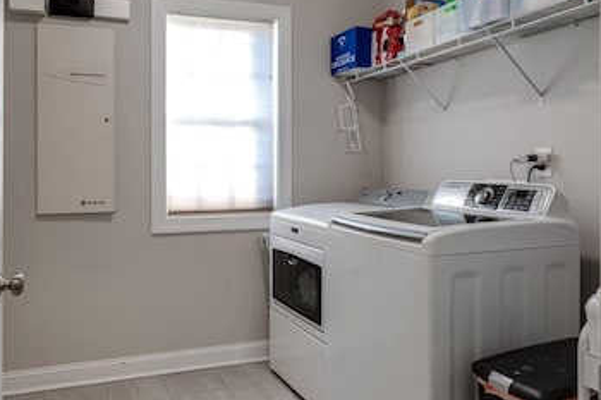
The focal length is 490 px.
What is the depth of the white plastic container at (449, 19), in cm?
227.0
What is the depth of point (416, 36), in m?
2.479
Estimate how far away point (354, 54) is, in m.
2.906
